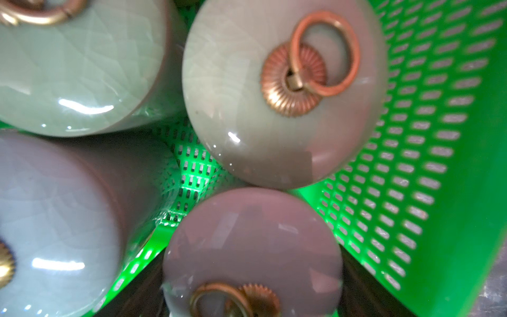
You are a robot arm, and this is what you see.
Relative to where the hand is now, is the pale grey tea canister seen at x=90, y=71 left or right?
Should be left.

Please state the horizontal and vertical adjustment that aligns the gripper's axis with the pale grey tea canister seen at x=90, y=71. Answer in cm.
It's 5.8 cm left and 8.4 cm up in the gripper's frame.

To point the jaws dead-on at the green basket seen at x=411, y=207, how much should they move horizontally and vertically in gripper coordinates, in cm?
To center the green basket seen at x=411, y=207 on the tool axis, the gripper moves 8.0 cm right and 2.7 cm up.

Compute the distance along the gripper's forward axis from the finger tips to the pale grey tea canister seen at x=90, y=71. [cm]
Close to 0.6 cm.

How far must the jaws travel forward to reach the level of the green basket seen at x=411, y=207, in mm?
Approximately 7 mm.

